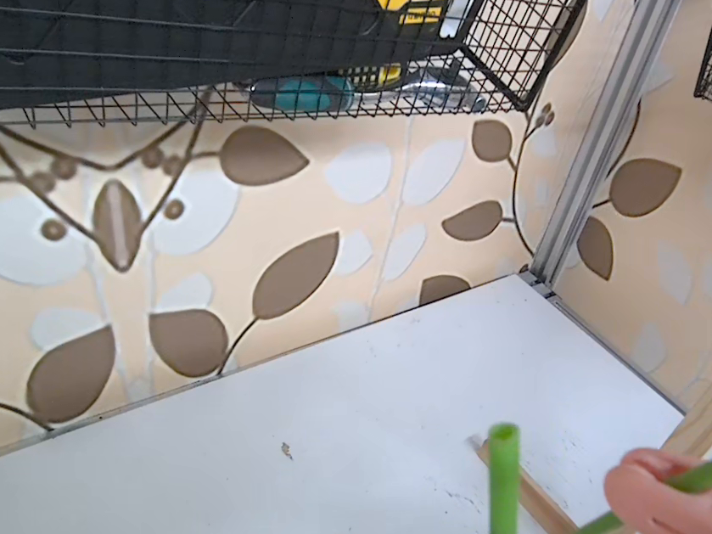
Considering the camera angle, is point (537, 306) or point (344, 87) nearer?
point (344, 87)

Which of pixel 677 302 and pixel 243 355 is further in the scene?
pixel 677 302

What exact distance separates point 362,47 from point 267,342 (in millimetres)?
386

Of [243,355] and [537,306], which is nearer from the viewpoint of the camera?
[243,355]

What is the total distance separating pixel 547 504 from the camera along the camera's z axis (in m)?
0.49

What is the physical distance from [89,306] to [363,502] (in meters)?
0.28

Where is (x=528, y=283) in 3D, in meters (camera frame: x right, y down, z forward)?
(0.259, 0.027, 0.839)

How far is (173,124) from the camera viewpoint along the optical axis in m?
0.45

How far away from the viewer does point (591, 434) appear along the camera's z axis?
0.59 metres

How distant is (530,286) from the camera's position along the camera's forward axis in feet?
2.64

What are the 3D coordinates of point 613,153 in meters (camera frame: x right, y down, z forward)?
(0.347, -0.138, 0.766)

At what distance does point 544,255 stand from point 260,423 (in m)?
0.51

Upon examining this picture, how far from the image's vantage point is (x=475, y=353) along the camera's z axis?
2.197 ft

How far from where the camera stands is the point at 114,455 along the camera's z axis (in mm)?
492

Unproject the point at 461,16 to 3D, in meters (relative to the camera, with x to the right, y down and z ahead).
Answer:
(0.073, -0.157, 0.409)

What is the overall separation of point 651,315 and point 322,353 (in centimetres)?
46.1

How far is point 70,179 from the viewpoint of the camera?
42.5cm

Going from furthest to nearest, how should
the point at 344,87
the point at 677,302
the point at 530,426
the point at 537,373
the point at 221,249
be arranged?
the point at 677,302 → the point at 537,373 → the point at 530,426 → the point at 221,249 → the point at 344,87

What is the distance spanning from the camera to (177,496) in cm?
46.9

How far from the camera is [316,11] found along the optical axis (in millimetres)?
267

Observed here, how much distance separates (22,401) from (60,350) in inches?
2.20

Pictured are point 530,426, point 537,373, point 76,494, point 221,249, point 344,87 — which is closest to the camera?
point 344,87

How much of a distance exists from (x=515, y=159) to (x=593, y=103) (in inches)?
5.26
